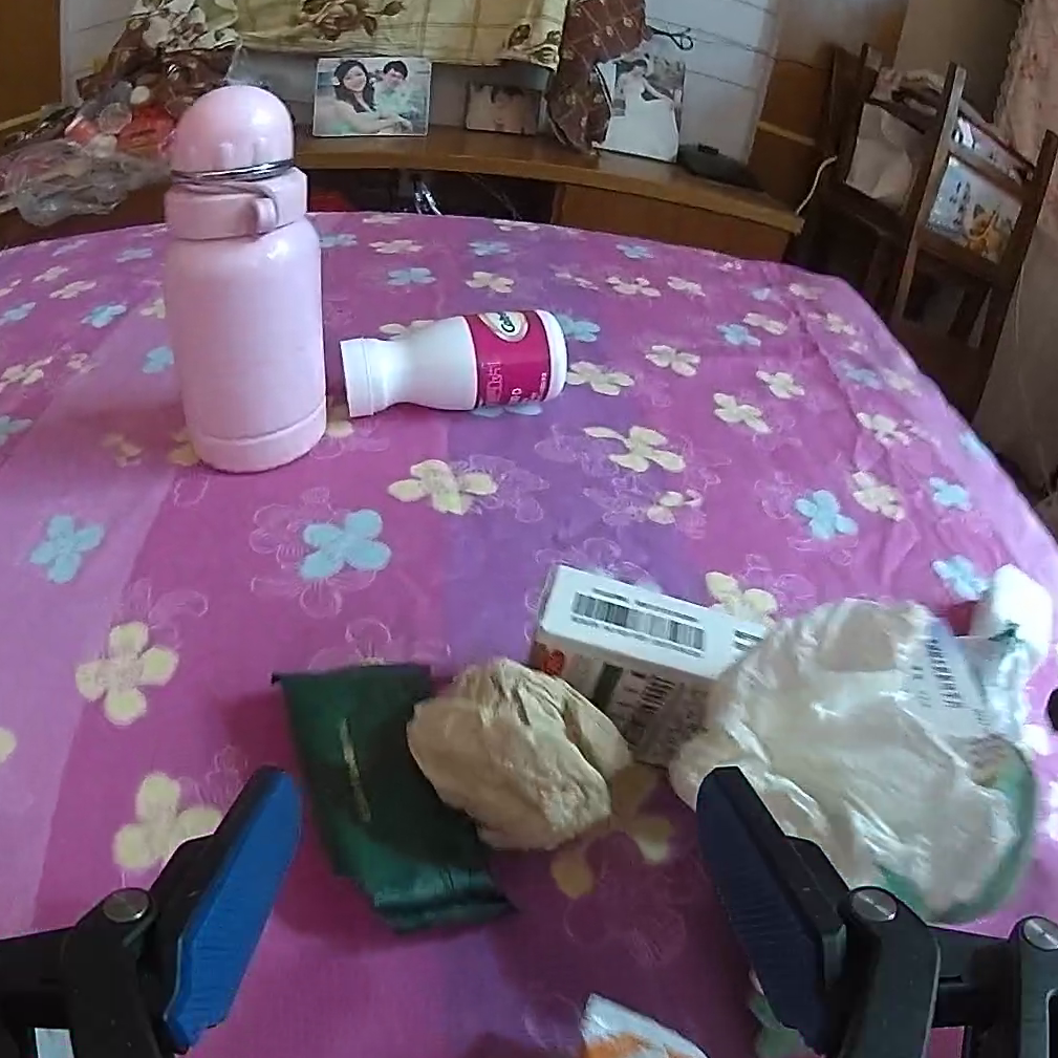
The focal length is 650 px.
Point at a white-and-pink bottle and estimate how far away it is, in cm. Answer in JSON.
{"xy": [465, 361], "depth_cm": 28.8}
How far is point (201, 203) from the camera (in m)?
0.182
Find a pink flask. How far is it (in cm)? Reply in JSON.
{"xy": [244, 287], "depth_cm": 20.8}
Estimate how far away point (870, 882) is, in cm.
12.5
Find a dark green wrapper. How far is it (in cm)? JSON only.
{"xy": [381, 801], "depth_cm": 16.2}
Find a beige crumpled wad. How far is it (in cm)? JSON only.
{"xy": [517, 754], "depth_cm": 14.4}
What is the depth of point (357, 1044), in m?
0.138
